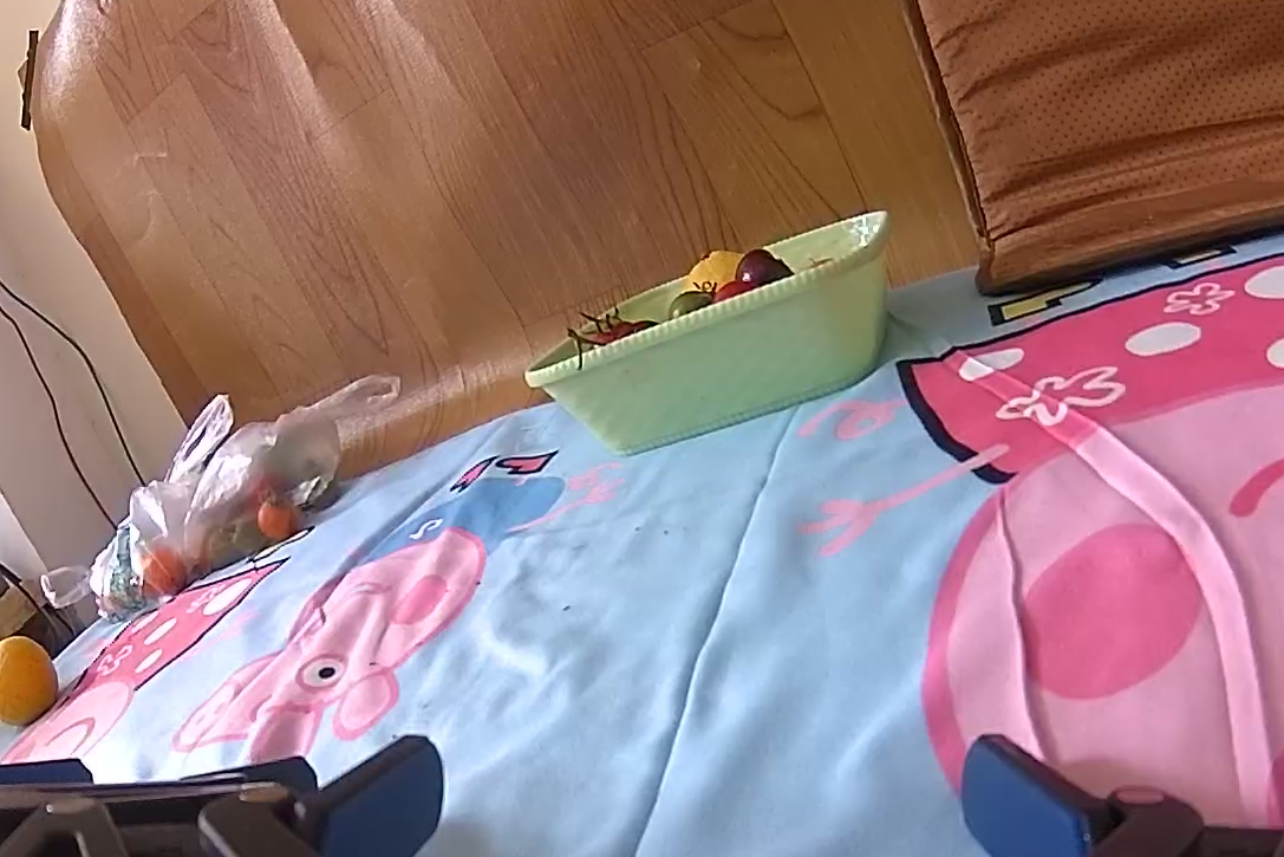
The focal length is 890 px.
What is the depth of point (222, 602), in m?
0.507
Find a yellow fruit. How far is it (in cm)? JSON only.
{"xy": [20, 677], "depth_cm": 48.3}
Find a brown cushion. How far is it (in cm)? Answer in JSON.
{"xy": [1188, 37], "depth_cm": 39.4}
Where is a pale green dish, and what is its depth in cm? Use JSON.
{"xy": [801, 336], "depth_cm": 35.0}
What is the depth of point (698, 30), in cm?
48.1
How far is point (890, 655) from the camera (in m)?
0.195
